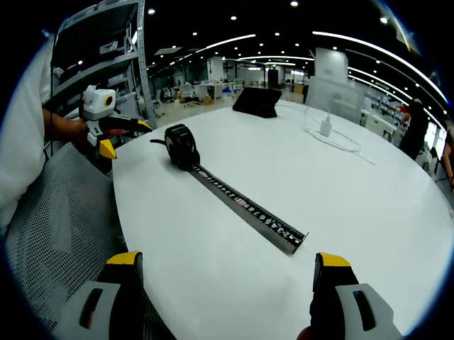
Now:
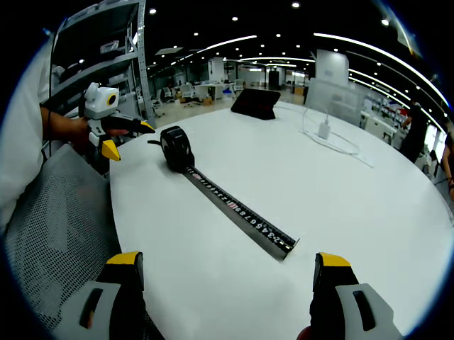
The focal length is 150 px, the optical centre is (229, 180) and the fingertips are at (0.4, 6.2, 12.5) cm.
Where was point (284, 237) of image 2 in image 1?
[293, 232]
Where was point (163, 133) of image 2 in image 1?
[168, 131]
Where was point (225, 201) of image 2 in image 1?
[233, 198]
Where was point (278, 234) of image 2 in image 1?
[287, 229]
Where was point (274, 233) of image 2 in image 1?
[283, 228]
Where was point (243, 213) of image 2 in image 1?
[252, 209]
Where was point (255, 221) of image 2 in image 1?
[264, 216]
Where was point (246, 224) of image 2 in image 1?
[255, 220]
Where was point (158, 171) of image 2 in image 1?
[162, 169]
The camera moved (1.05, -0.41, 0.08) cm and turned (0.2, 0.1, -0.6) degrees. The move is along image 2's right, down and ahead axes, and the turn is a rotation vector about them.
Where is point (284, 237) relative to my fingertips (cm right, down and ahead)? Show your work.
Match in image 1: (293, 232)
Lens distortion: too large to triangulate
Depth by eye ≈ 15.9 cm
Right of the camera ≈ 6.4 cm
Down from the camera ≈ 6.8 cm
From the fingertips = (right, down, depth) − fingertips = (6.4, 6.8, 15.9) − (0.4, 6.2, 12.5) = (6.0, 0.6, 3.4) cm
Between the fingers? no
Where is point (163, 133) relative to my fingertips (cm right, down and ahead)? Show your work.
Match in image 1: (168, 131)
Lens distortion: small
Corrected for the turn = (168, 131) rotated by (-0.2, -0.1, 0.6) degrees = (168, 131)
Parallax in x = 168 − 163 = 5 px, too small to triangulate
Depth by eye ≈ 27.4 cm
Right of the camera ≈ -13.3 cm
Down from the camera ≈ -9.5 cm
From the fingertips = (right, down, depth) − fingertips = (-13.3, -9.5, 27.4) − (0.4, 6.2, 12.5) = (-13.7, -15.7, 14.9) cm
Between the fingers? no
